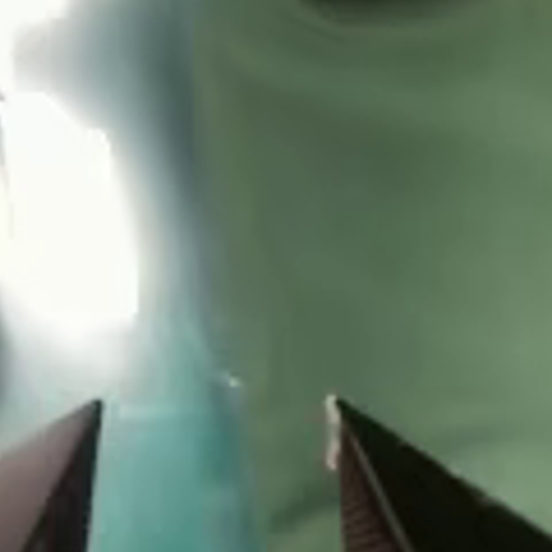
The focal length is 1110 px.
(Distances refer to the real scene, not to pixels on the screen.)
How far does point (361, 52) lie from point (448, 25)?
0.022m

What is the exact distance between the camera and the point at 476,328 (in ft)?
0.971

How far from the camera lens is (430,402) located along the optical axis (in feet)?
0.993

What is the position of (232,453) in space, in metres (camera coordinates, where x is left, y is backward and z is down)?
(0.012, -0.303, 0.049)

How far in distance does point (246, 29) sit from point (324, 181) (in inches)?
1.68

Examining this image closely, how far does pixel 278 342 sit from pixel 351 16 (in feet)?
0.284

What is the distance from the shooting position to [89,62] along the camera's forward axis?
0.855ft

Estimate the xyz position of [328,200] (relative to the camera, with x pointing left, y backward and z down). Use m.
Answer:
(-0.013, -0.279, -0.019)

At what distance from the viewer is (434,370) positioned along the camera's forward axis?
0.981 feet

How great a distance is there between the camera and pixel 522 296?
294 millimetres

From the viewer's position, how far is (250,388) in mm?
296

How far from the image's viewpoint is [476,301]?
0.293 meters

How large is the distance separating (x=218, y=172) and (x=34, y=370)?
0.072 metres

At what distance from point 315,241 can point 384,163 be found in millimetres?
26

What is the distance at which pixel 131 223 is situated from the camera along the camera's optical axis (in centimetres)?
27.7

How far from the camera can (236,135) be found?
0.887 feet

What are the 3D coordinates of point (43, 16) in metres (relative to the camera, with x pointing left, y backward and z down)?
(0.054, -0.256, -0.061)

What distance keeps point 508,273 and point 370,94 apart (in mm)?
62
